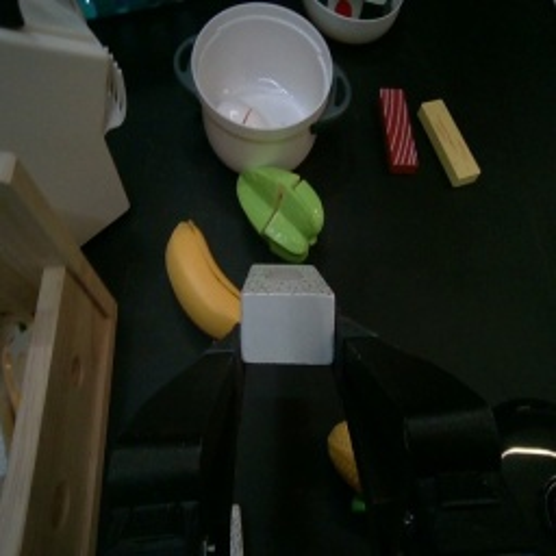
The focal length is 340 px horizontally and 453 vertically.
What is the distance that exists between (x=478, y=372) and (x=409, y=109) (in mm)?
214

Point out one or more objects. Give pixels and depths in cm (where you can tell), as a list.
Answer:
- banana (200, 281): 24.1 cm
- white rice block (283, 311)

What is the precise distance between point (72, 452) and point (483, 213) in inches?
14.20

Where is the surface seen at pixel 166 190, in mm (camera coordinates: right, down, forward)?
(-100, -60, 301)

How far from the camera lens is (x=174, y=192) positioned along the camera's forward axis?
301 millimetres

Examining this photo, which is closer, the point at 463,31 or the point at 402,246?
the point at 402,246

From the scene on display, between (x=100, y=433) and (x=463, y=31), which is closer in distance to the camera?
(x=100, y=433)

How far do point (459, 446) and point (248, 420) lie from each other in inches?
7.48

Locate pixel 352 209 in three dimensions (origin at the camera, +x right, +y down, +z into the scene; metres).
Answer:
(0.068, -0.049, 0.313)

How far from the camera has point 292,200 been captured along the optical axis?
0.260 metres

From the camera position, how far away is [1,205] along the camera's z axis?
0.148m

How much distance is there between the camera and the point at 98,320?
0.229 meters

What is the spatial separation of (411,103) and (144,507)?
38.6 centimetres

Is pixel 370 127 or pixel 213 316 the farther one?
pixel 370 127

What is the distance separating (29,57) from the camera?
0.175 meters

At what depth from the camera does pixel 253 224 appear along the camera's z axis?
27.1cm

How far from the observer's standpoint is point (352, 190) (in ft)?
1.049

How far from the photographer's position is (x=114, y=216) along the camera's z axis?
0.277 metres
